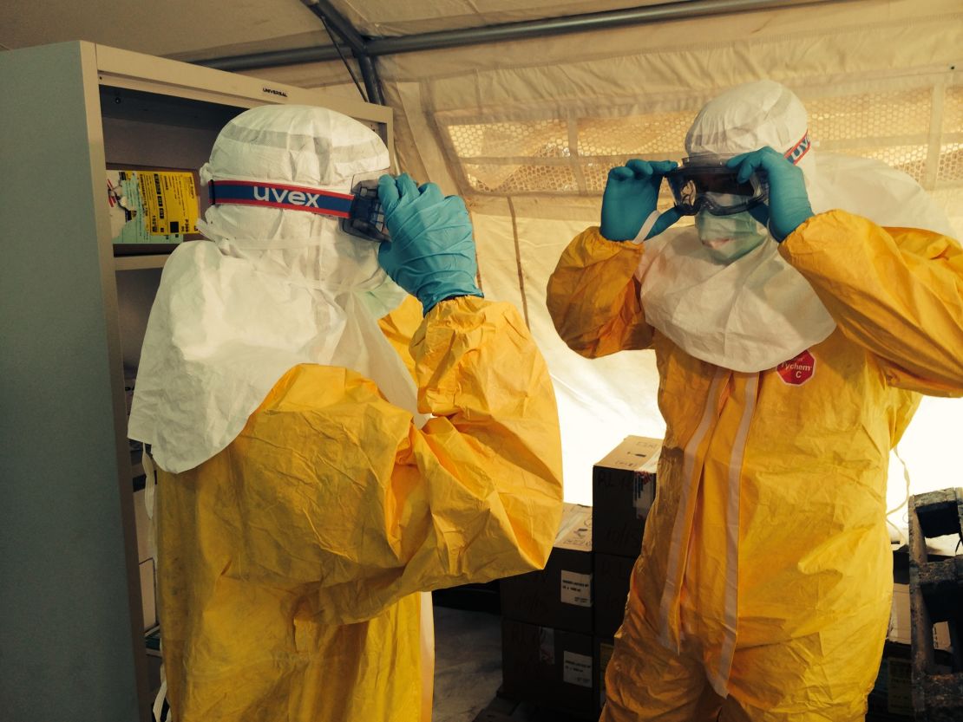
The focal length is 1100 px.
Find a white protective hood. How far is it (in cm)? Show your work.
Position in the image: (264, 290)
Endpoints: (177, 470), (348, 118)
Size in the image = sqrt((348 - 177)^2 + (470 - 118)^2) = 391 px
Physical size: about 52.9 cm
Distance from the camera = focal length * physical size / size in the image = 1100 * 52.9 / 391 = 148.8 cm
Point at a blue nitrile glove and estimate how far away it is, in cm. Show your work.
Position in the image: (427, 241)
Endpoints: (397, 176), (452, 296)
Size in the image = sqrt((452 - 397)^2 + (296 - 176)^2) = 132 px
Physical size: about 18.3 cm
Distance from the camera = focal length * physical size / size in the image = 1100 * 18.3 / 132 = 152.5 cm
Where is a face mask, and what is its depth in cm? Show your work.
Position in the image: (729, 235)
Endpoints: (697, 230), (768, 237)
Size in the image = sqrt((768 - 697)^2 + (237 - 230)^2) = 71 px
Physical size: about 11.8 cm
Distance from the camera = focal length * physical size / size in the image = 1100 * 11.8 / 71 = 182.8 cm
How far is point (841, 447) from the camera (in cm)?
172.0
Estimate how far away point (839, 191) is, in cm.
180.6
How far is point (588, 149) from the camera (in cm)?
249.5
